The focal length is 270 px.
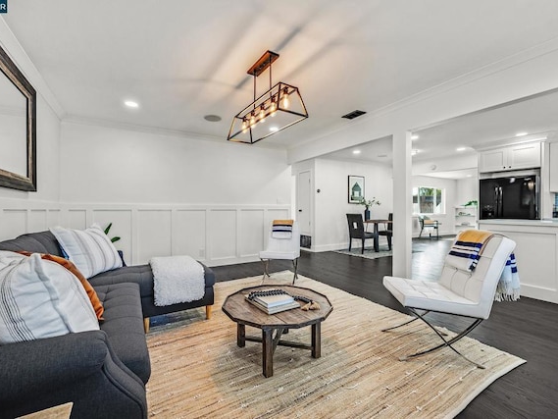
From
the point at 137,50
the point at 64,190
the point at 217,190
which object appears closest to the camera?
the point at 137,50

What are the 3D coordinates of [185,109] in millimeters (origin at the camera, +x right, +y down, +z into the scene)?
(-1319, -1408, 3683)

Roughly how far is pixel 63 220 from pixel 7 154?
2.12 metres

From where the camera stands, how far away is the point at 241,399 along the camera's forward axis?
1506 millimetres

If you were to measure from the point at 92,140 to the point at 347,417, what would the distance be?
4.71m

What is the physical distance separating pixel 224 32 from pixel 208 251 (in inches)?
146

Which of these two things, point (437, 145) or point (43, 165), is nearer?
point (43, 165)

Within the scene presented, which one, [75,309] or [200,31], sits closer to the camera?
[75,309]

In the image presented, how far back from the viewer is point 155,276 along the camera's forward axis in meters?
2.31

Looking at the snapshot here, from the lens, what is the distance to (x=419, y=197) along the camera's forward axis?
9.61 m

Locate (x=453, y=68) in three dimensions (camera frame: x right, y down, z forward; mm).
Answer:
(1722, -1399, 2702)

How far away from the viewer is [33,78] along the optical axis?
2540 mm

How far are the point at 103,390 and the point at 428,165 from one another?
8.34 m

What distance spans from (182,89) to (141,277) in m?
2.16

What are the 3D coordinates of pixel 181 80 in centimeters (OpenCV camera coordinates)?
(-107, -141, 287)

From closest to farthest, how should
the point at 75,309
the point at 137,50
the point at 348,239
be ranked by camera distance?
the point at 75,309 → the point at 137,50 → the point at 348,239

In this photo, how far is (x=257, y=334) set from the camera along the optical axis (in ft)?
7.53

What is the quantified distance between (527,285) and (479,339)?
5.51 ft

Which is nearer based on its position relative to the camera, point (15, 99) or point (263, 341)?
point (263, 341)

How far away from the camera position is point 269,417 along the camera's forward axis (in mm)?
1392

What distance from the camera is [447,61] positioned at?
2581 millimetres

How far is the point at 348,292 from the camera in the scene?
3.40m

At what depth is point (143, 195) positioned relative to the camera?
444cm
